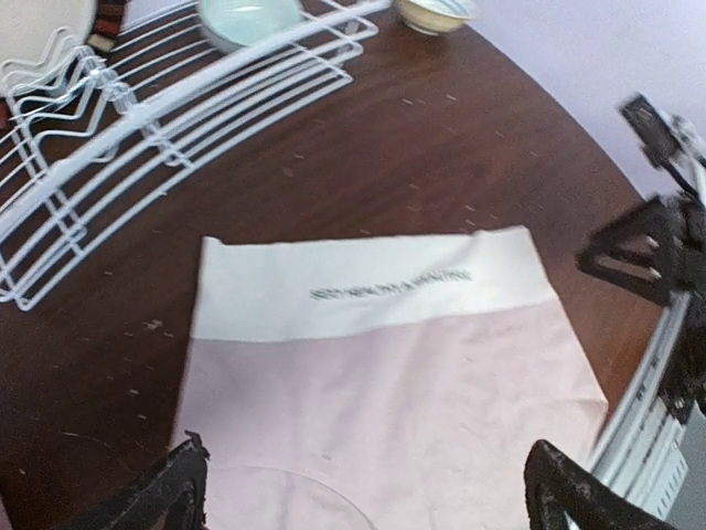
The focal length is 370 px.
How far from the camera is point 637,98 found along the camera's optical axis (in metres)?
0.18

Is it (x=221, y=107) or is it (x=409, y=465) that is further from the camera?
(x=221, y=107)

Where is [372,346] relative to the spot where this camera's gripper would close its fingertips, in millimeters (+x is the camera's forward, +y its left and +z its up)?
(172, -5, 1)

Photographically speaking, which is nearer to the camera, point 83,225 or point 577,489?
point 577,489

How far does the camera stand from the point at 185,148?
28.9 cm

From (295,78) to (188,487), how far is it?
1.227ft

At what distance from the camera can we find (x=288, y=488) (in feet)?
0.71

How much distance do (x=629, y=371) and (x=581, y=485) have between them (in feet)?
1.12

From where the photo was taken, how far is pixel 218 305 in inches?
9.89

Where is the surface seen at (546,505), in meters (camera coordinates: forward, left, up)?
(0.078, -0.049, -0.062)

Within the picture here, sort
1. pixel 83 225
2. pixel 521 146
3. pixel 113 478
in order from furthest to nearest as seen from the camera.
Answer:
pixel 521 146, pixel 83 225, pixel 113 478

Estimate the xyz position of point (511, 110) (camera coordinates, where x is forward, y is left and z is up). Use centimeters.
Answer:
(41.5, -18.8, 20.9)

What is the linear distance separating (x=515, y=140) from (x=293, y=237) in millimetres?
288

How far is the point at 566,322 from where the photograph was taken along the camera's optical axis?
1.027 feet

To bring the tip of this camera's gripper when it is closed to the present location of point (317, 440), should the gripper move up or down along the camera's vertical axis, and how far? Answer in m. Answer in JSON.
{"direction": "down", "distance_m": 0.058}

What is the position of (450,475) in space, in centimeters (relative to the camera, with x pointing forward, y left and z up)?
(24.1, -6.4, -14.6)

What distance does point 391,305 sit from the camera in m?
0.28

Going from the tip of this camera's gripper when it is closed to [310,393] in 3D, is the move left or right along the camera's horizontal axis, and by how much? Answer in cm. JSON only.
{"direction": "left", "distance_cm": 3.7}

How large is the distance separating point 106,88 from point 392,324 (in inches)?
14.41

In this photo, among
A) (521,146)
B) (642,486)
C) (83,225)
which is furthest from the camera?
(521,146)

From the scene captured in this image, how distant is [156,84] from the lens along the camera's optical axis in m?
0.30

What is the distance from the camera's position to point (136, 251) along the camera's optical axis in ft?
0.82

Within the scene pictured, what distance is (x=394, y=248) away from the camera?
0.30 m

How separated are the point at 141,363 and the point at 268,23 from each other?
0.34 metres

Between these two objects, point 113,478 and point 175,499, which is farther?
point 113,478

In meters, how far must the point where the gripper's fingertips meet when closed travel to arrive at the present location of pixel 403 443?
0.17

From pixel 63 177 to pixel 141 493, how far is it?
0.17 meters
